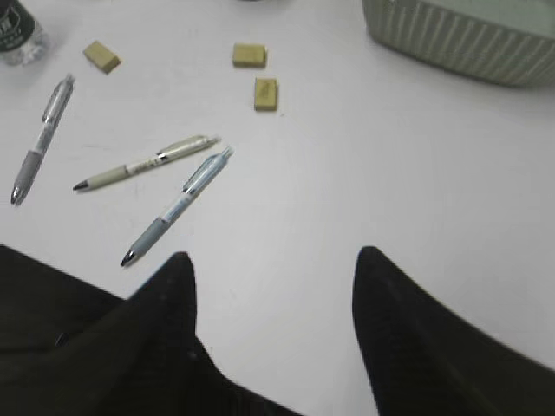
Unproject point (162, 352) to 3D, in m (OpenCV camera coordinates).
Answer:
(-0.025, 0.034, 0.090)

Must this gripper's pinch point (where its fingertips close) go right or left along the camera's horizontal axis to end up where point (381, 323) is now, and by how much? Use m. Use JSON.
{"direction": "right", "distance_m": 0.024}

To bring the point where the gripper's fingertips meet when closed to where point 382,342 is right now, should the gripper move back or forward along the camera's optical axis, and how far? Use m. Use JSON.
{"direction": "back", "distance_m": 0.025}

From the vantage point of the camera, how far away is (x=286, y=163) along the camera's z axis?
1.316 feet

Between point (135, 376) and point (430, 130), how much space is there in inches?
14.91

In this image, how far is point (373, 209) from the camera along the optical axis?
14.99 inches

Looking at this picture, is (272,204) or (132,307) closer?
(132,307)

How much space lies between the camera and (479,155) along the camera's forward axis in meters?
0.390

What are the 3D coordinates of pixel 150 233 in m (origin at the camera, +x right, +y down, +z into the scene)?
(-0.115, 0.037, 0.381)

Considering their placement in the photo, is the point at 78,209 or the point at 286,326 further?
the point at 78,209

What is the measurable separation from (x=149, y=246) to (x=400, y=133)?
25.4 centimetres

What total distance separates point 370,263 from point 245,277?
275mm

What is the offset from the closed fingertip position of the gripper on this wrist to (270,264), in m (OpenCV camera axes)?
(-0.007, 0.038, 0.252)

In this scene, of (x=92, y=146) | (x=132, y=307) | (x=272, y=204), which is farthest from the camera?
(x=92, y=146)

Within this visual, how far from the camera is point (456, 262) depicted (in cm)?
36.1

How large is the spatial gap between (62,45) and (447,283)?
1.486ft

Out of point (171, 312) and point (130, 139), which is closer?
point (171, 312)

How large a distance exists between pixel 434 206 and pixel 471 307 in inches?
3.46

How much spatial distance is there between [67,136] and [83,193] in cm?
6.5

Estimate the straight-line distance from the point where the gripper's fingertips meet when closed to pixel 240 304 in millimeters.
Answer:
257

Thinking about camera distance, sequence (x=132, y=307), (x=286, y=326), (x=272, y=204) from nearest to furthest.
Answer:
1. (x=132, y=307)
2. (x=286, y=326)
3. (x=272, y=204)

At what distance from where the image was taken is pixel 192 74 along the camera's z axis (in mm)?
439

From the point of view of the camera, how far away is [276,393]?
1.129ft

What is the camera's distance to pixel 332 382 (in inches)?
13.49

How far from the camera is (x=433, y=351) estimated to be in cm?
7.2

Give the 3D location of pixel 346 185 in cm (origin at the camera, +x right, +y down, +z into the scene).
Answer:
(6.2, -0.6, 39.0)

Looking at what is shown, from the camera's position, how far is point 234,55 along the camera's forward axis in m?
0.431
